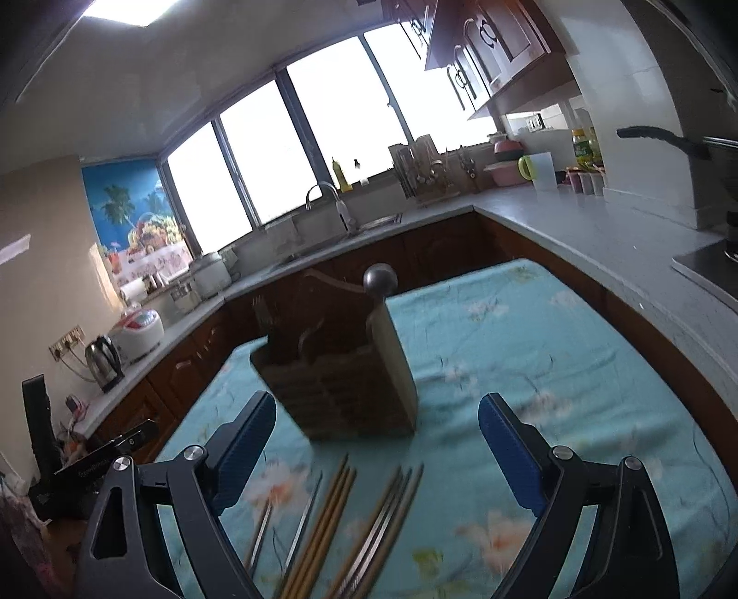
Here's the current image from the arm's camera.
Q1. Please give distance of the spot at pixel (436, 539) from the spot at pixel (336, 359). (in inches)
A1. About 6.9 inches.

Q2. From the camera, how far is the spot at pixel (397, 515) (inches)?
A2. About 7.6 inches.

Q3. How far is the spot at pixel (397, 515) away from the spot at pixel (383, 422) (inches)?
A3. About 3.9 inches.

